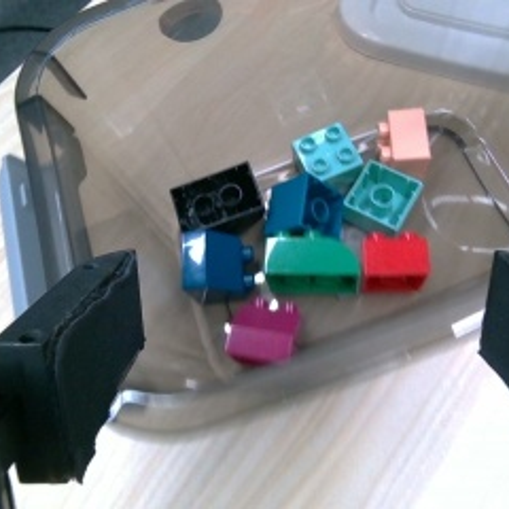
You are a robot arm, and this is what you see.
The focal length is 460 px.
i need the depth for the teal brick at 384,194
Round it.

Seen from the camera, the teal brick at 384,194 lies at a depth of 25 cm.

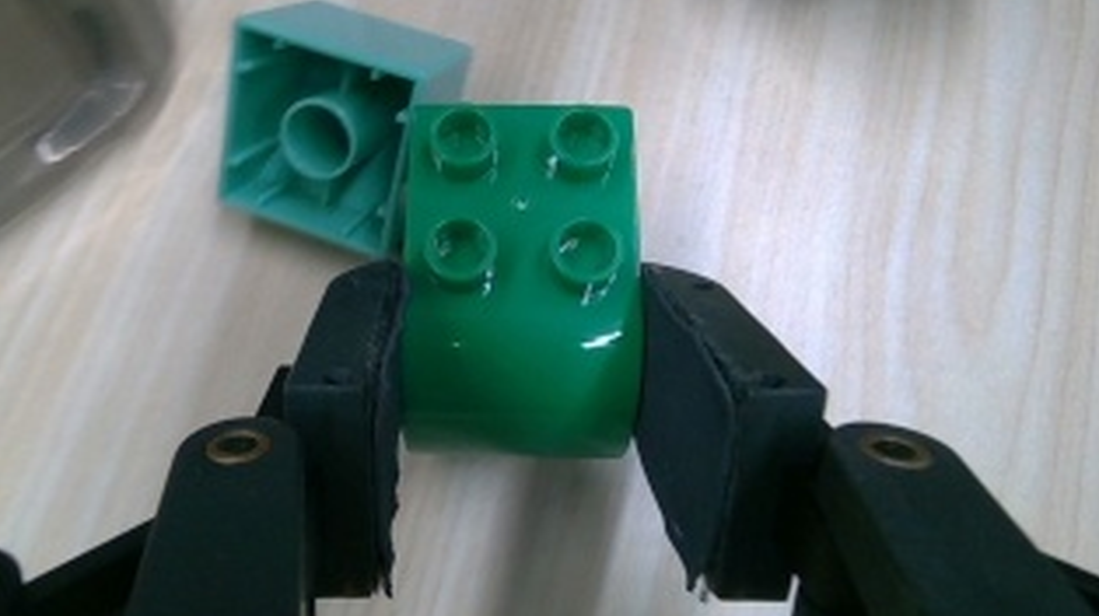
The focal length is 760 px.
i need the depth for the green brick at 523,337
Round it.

Seen from the camera, the green brick at 523,337 lies at a depth of 9 cm.

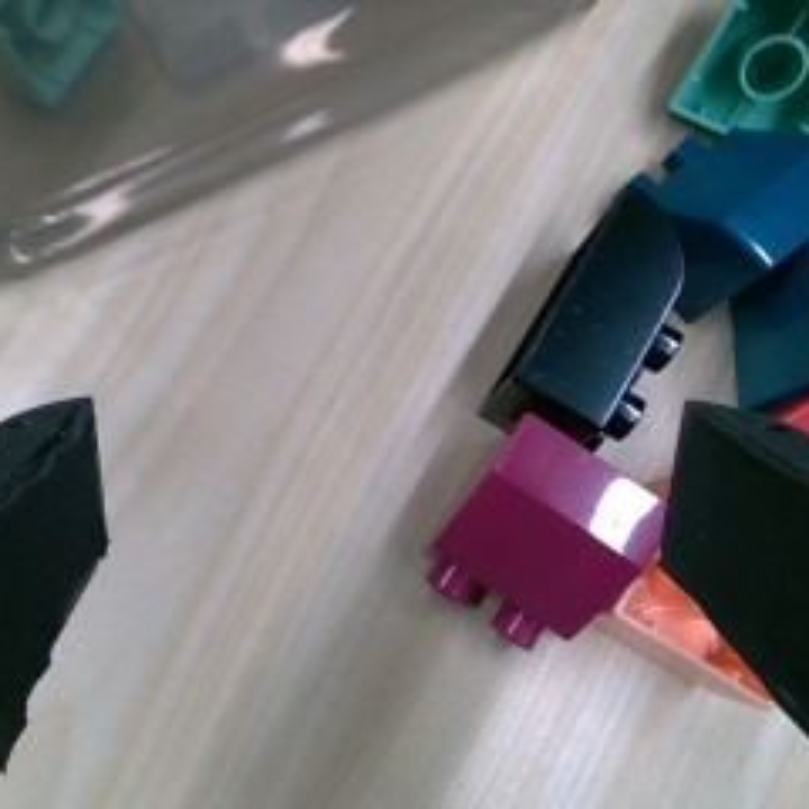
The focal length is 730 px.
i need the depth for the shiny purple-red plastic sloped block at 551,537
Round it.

Seen from the camera, the shiny purple-red plastic sloped block at 551,537 lies at a depth of 13 cm.

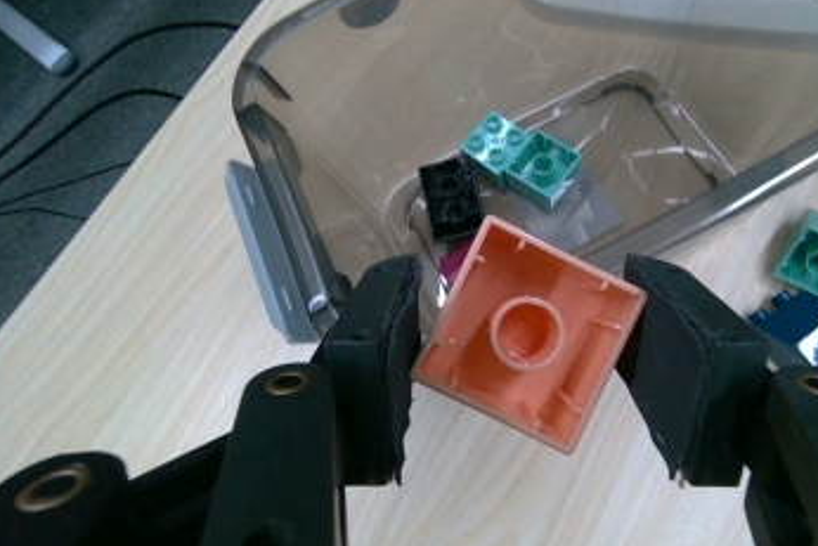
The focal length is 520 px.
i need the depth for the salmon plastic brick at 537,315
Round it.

Seen from the camera, the salmon plastic brick at 537,315 lies at a depth of 9 cm.

